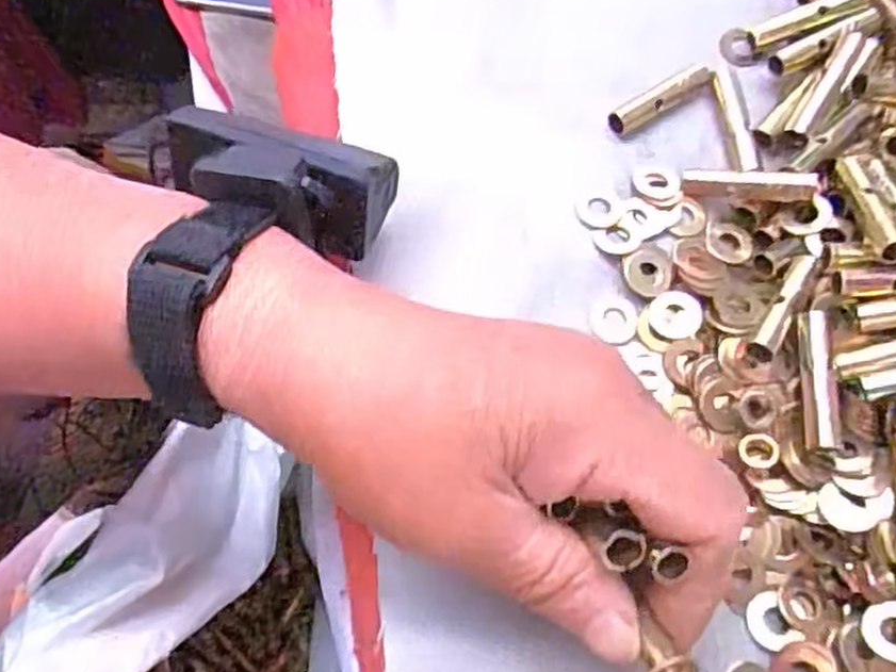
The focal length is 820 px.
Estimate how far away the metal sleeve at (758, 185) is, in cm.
28.9
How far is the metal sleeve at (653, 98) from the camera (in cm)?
30.5
